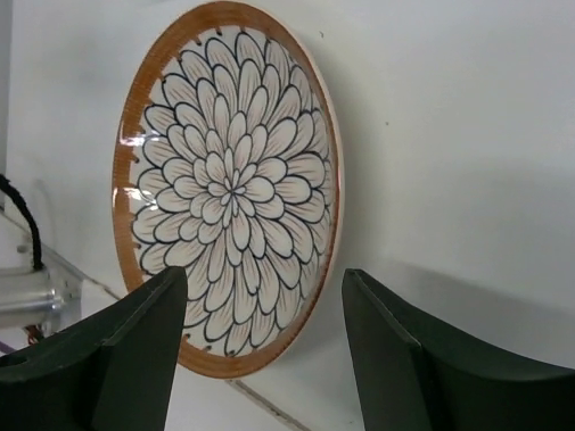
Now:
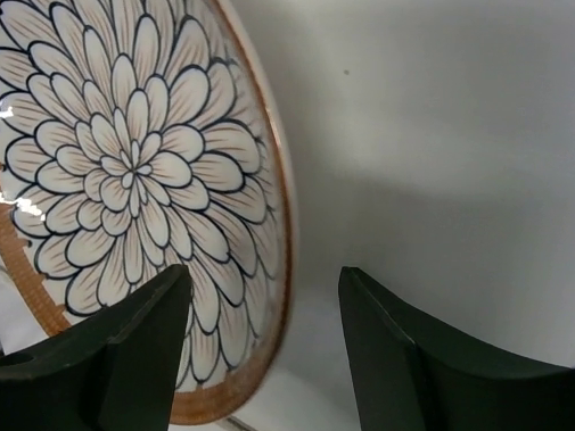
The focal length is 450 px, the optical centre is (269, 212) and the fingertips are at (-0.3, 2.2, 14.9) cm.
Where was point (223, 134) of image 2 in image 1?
[301, 162]
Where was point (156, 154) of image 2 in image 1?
[251, 178]
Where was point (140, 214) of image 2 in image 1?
[230, 225]
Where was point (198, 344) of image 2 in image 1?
[258, 322]
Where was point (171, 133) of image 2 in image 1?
[264, 163]
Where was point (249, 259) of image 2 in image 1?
[307, 251]
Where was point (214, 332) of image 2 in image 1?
[272, 312]
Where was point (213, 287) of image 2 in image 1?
[276, 277]
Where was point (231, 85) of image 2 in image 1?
[312, 127]
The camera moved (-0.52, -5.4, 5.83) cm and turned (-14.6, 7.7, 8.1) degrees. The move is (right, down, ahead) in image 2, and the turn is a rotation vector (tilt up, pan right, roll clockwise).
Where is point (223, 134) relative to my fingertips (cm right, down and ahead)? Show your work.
In image 1: (301, 162)
Lens distortion: small
Corrected for the turn = (301, 162) rotated by (14.6, -7.7, -8.1) degrees = (224, 40)
Disparity in y = 40 − 134 = -94 px
Pixels from centre = 40 − 212 = -172 px
Depth = (focal length × move down − pixels from centre × move ahead) / disparity = (450 × (-5.4) − (-172) × 5.83) / (-94) = (-2430 − (-1002.76)) / (-94) = -1427.24 / (-94) = 15.2 cm
Right of the camera = (x − centre x) × depth / focal length = (223 − 269) × 15.2 / 450 = -1.6 cm
Down from the camera = (y − centre y) × depth / focal length = (134 − 212) × 15.2 / 450 = -2.6 cm
From the fingertips = (right, down, depth) − fingertips = (-1.6, -2.6, 15.2) − (-0.3, 2.2, 14.9) = (-1.3, -4.8, 0.3) cm
If I closed now, would that point be between the fingertips? no
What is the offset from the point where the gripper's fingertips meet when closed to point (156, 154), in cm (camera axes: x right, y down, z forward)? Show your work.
In image 1: (251, 178)
Lens distortion: small
Corrected for the turn = (251, 178) rotated by (14.6, -7.7, -8.1) degrees = (173, 64)
Disparity in y = 64 − 154 = -90 px
Pixels from centre = 64 − 212 = -148 px
Depth = (focal length × move down − pixels from centre × move ahead) / disparity = (450 × (-5.4) − (-148) × 5.83) / (-90) = (-2430 − (-862.84)) / (-90) = -1567.16 / (-90) = 17.4 cm
Right of the camera = (x − centre x) × depth / focal length = (156 − 269) × 17.4 / 450 = -4.4 cm
Down from the camera = (y − centre y) × depth / focal length = (154 − 212) × 17.4 / 450 = -2.2 cm
From the fingertips = (right, down, depth) − fingertips = (-4.4, -2.2, 17.4) − (-0.3, 2.2, 14.9) = (-4.1, -4.4, 2.5) cm
If I closed now, would that point be between the fingertips? no
